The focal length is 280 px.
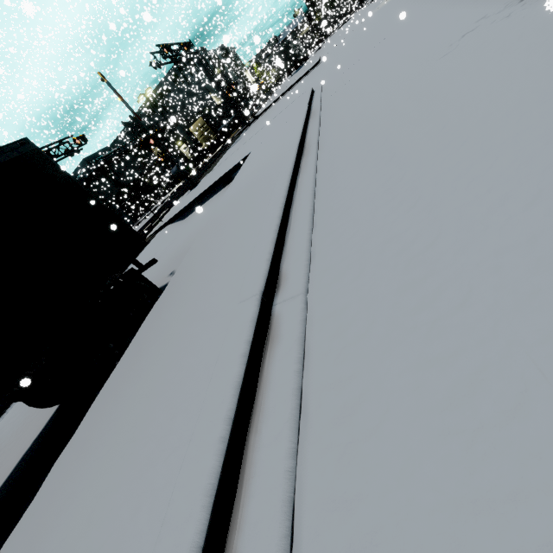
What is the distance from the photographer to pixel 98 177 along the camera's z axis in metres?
41.4

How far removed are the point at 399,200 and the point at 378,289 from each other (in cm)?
121

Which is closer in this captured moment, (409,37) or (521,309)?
(521,309)

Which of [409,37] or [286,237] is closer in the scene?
[286,237]

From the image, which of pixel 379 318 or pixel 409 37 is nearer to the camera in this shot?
pixel 379 318

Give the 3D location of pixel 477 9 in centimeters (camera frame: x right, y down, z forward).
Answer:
(412, -546, 566)

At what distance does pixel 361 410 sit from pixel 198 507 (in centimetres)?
107

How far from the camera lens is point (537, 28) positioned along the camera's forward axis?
3.46 m

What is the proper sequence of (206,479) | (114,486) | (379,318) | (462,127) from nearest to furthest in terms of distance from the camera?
1. (206,479)
2. (379,318)
3. (114,486)
4. (462,127)

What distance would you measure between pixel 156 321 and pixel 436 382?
3.96 metres

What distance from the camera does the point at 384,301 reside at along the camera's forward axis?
2.09 metres

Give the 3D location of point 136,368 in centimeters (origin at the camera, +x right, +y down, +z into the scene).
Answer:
(-180, 119, 358)

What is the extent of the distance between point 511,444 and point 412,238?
160 cm

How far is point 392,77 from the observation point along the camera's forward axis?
6293mm

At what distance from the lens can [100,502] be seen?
7.25 feet

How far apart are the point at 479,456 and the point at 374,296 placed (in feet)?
3.85

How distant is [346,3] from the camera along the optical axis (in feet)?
243

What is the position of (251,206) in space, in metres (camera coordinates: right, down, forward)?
(-0.51, -1.40, 5.48)

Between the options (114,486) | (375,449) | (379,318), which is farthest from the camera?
(114,486)

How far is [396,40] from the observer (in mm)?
9195

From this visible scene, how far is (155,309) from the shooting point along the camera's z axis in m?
4.83

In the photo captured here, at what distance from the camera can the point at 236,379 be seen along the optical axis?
2.12m

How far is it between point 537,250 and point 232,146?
27178 millimetres
